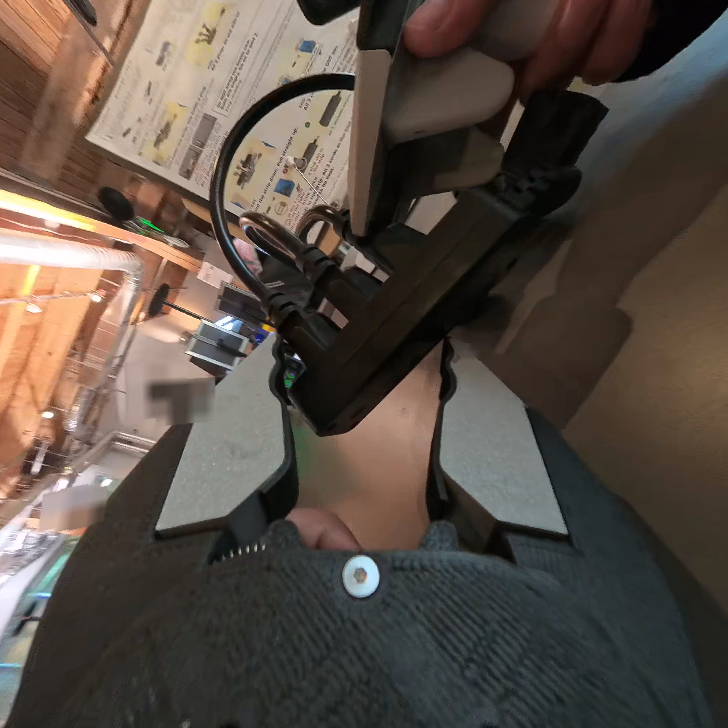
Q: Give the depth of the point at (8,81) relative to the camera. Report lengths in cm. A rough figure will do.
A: 257 centimetres
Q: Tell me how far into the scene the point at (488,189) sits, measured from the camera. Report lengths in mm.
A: 114 millimetres
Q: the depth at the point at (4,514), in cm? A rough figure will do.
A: 414 centimetres
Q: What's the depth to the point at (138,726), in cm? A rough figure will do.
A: 4 centimetres
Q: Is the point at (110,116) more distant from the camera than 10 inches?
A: yes
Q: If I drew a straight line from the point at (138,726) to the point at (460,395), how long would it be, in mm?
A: 88 millimetres
